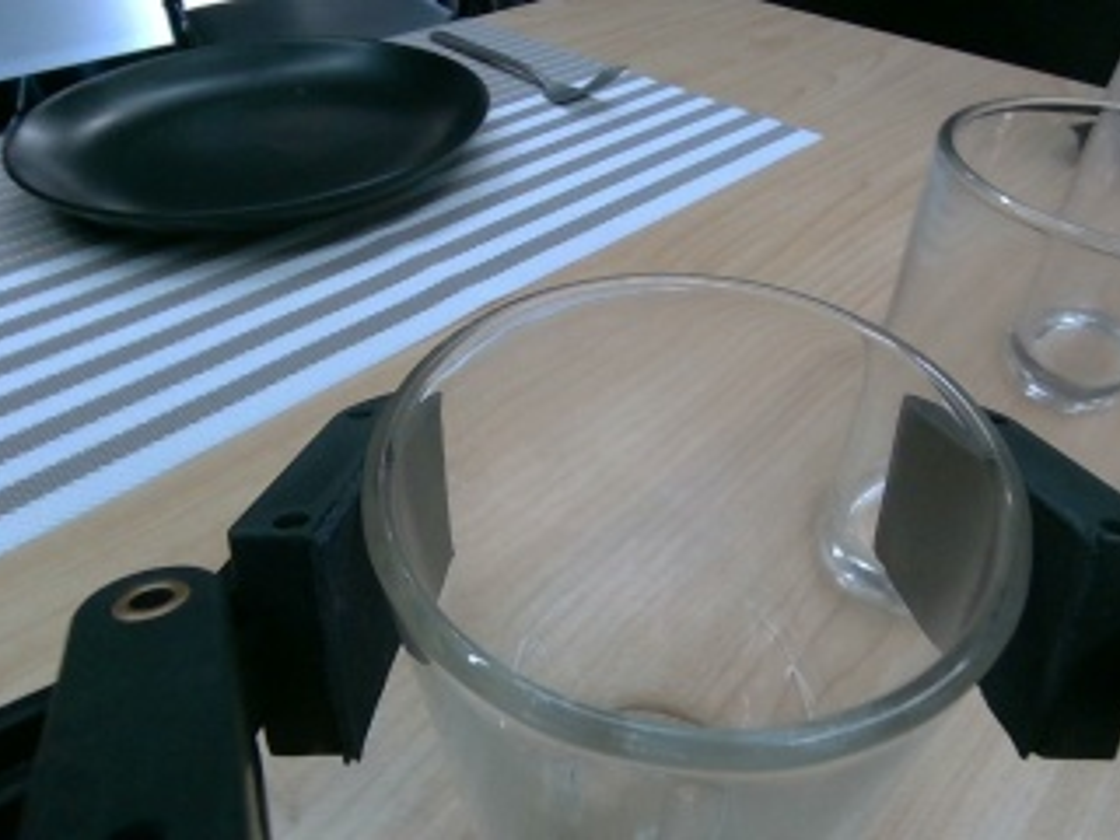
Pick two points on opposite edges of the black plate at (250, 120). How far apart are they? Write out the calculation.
Real size ≈ 20.4 cm
Opposite edges: (1, 150), (479, 122)
Size in pixels = √((479 − 1)² + (150 − 122)²) = 479 px
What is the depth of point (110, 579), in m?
0.197
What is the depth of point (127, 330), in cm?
27.4
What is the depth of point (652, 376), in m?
0.115
